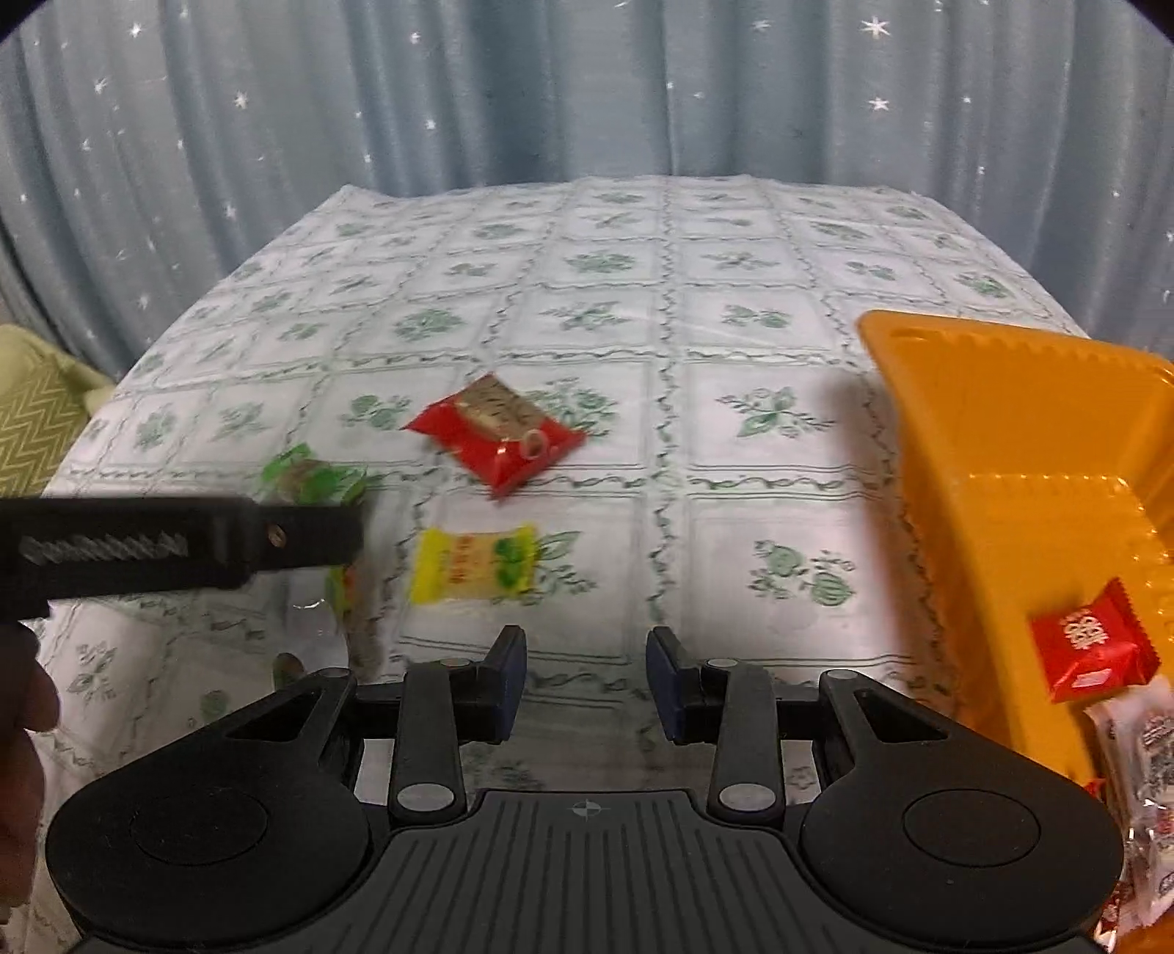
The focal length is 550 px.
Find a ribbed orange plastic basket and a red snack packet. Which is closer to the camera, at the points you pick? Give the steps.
Ribbed orange plastic basket: at (976, 412), depth ≈ 18.6 cm
Red snack packet: at (500, 439), depth ≈ 21.2 cm
Comparison: 18.6 < 21.2
Closer: ribbed orange plastic basket
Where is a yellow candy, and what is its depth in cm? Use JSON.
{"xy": [474, 566], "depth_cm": 20.3}
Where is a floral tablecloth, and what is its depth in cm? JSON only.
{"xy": [734, 309], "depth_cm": 30.5}
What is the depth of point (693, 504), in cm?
21.1
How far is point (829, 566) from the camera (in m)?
0.18
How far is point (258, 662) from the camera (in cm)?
18.0
